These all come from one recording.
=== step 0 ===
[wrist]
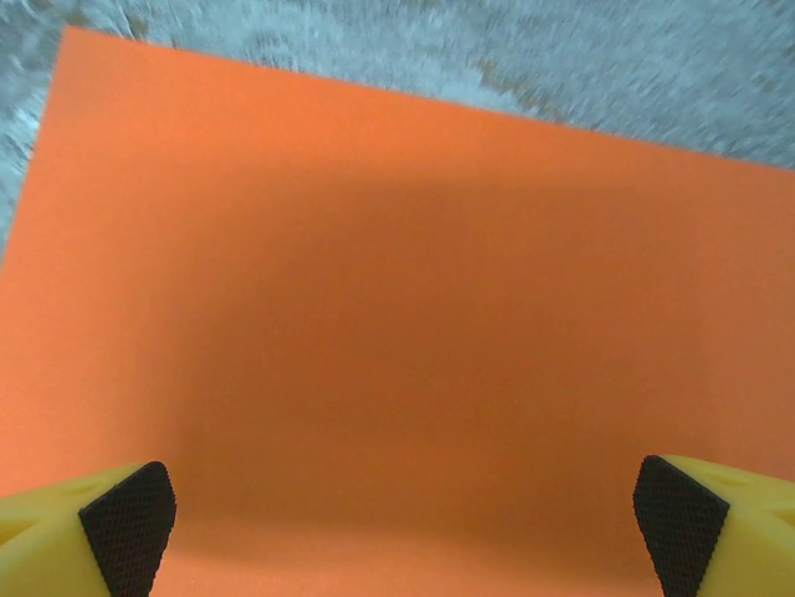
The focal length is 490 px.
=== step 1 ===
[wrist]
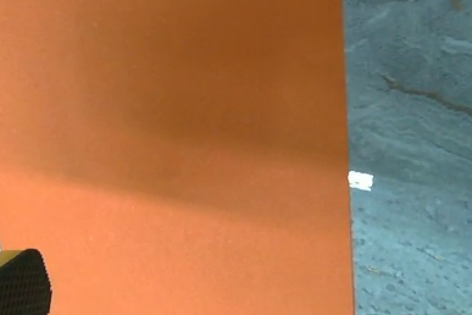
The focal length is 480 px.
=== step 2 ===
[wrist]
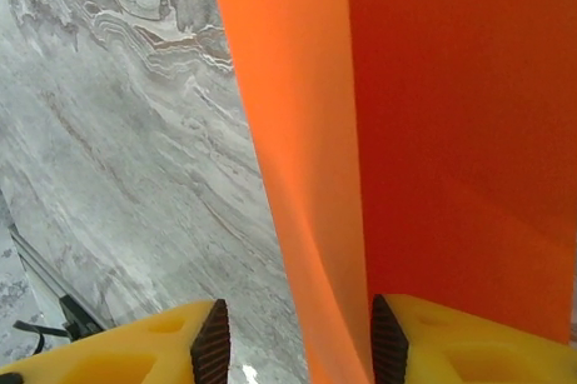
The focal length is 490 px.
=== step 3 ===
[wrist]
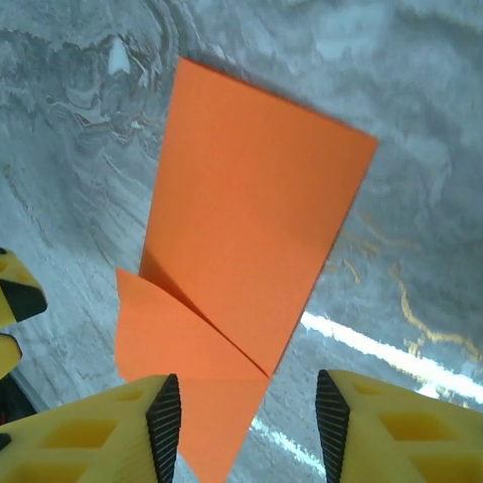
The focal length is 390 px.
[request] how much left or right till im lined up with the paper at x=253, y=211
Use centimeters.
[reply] 0.3 centimetres to the right
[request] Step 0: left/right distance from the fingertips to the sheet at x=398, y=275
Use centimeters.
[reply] 0.1 centimetres to the left
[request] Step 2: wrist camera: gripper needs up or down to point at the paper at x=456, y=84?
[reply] Up
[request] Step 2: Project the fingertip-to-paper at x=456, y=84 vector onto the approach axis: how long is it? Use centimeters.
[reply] Around 2.7 centimetres
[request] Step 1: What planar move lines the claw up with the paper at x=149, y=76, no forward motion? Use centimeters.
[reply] 2.8 centimetres to the left, 2.9 centimetres up
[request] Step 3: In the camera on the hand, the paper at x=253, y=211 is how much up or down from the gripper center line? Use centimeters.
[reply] 1.8 centimetres up
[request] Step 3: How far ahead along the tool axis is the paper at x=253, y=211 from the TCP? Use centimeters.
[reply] Around 7.2 centimetres
